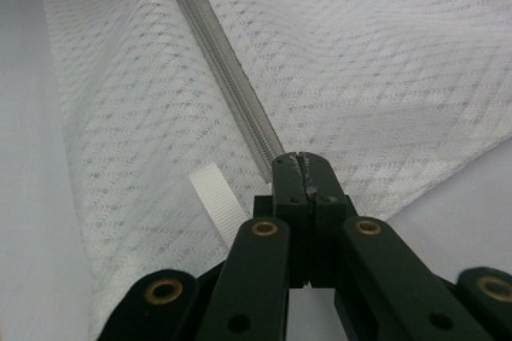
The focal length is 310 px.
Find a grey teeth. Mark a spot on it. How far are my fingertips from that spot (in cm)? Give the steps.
Where the fingertips would meet: at (303, 194), depth ≈ 11.2 cm
Grey teeth: at (228, 70), depth ≈ 14.0 cm
Ahead = object depth − fingertip depth = 14.0 − 11.2 = 2.8 cm
Right of the fingertips ≈ -3.2 cm
Down from the fingertips ≈ -5.4 cm
Straight-line distance = √(ahead² + right² + down²) = √(2.8² + (-3.2)² + (-5.4)²) = 6.9 cm
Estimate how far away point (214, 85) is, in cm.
13.6
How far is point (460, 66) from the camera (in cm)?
12.4
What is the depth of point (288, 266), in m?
0.063
